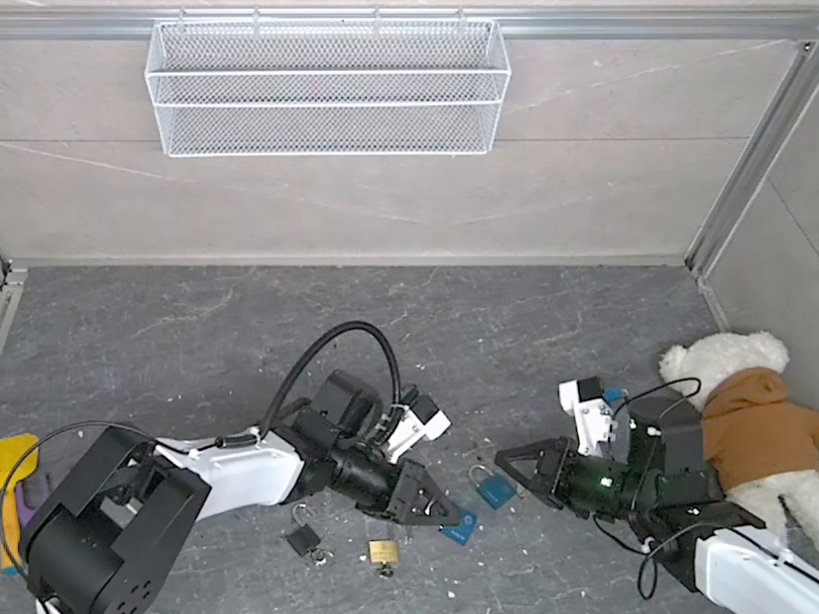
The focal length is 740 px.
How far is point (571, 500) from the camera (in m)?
0.771
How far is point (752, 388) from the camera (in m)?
0.969
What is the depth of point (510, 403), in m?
1.070
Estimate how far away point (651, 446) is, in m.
0.679
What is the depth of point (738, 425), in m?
0.961
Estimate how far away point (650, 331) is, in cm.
115.0
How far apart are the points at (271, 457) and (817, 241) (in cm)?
83.7
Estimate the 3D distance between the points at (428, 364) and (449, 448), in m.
0.146
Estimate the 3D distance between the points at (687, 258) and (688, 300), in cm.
11.8
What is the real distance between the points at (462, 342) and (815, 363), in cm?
47.5
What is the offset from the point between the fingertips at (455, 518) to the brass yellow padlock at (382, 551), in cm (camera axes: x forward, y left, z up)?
6.3, 7.8, -5.7
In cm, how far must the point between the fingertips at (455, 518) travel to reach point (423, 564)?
9.8
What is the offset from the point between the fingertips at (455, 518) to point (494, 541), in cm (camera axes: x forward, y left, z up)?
8.1, -6.4, -5.0
